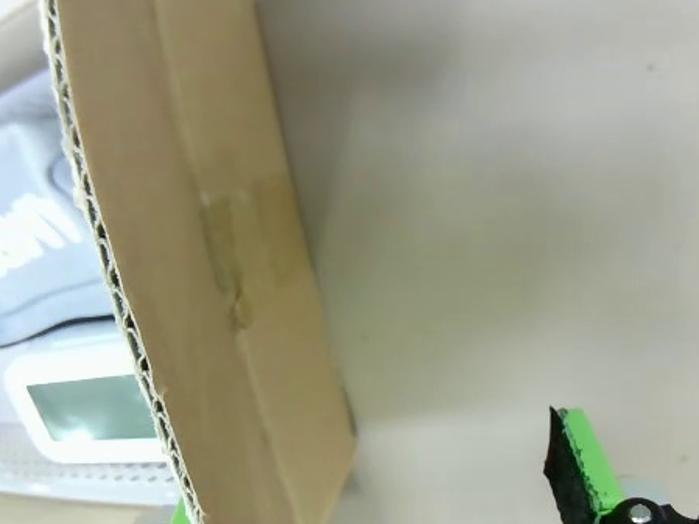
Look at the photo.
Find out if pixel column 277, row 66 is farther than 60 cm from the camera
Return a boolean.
False
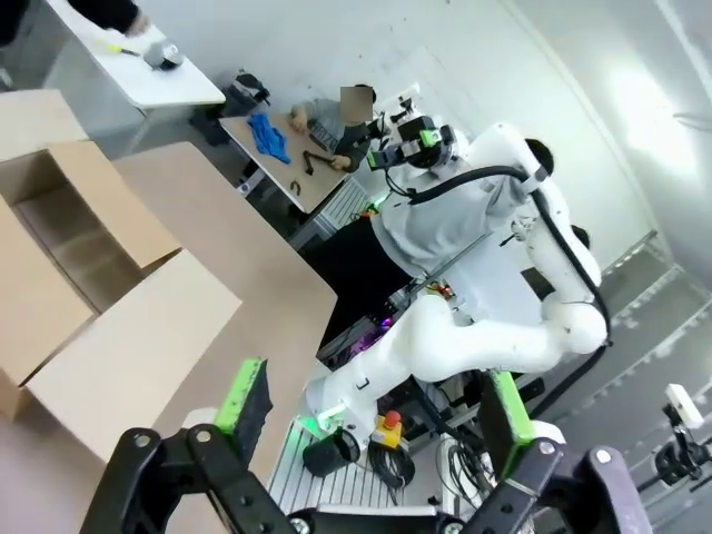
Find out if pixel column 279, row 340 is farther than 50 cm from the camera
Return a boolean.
True
